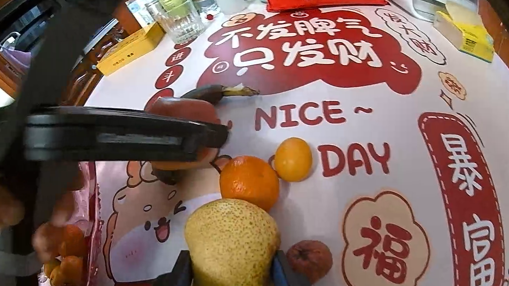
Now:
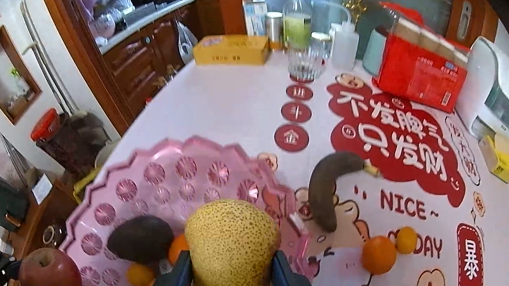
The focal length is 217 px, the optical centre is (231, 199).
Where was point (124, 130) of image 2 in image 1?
hidden
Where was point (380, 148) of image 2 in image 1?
[261, 65]
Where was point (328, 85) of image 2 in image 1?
[211, 35]
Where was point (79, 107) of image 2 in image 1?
hidden
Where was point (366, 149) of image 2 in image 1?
[240, 73]
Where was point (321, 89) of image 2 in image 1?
[202, 41]
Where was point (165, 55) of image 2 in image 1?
hidden
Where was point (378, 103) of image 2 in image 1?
[269, 25]
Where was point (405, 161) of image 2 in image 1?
[301, 64]
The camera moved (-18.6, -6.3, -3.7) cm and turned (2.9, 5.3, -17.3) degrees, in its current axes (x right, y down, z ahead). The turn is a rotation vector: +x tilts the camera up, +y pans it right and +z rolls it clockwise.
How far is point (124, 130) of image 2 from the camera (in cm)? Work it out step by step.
Match in image 1: hidden, so can't triangulate
Depth by eye ≈ 116.0 cm
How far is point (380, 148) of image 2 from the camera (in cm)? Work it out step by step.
Match in image 1: (261, 65)
Lens distortion: too large to triangulate
Depth by eye ≈ 29.6 cm
